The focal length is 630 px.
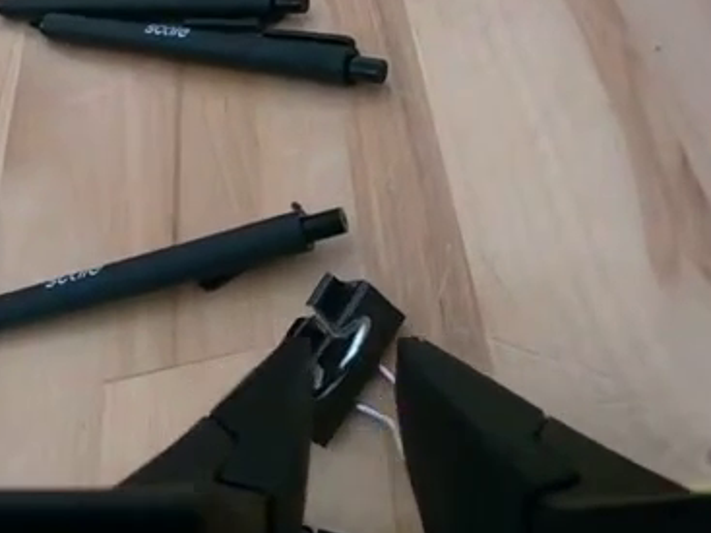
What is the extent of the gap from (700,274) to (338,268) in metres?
0.073

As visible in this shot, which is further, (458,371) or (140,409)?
(140,409)

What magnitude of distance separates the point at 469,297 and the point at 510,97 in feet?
0.168

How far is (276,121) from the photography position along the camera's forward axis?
6.73 inches

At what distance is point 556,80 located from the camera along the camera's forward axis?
151mm

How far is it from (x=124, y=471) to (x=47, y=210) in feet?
0.287

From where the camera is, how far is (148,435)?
0.475 feet

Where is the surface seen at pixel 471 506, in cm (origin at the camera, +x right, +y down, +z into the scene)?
(1.3, 2.7, 7.3)

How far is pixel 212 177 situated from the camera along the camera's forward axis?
170 mm

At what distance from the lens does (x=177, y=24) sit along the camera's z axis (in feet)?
0.637

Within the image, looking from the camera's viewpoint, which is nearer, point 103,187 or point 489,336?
point 489,336

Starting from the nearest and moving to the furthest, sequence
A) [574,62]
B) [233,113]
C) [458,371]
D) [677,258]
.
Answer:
1. [458,371]
2. [677,258]
3. [574,62]
4. [233,113]

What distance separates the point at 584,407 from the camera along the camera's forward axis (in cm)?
12.2

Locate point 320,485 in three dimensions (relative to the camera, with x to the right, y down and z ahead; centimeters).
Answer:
(-0.7, 4.5, 12.9)

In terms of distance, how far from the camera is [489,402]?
0.261ft

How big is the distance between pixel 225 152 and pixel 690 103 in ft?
0.367

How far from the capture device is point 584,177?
14.0 centimetres

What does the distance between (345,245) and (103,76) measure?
113mm

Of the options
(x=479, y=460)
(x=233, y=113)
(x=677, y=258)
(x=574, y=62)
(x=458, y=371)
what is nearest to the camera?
(x=479, y=460)

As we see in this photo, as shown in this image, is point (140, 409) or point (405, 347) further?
point (140, 409)

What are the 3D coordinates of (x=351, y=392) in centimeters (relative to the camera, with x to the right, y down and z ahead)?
(-0.1, 2.6, 13.0)

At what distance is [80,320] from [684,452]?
0.141 metres

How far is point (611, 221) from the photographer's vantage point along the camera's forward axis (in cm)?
13.4
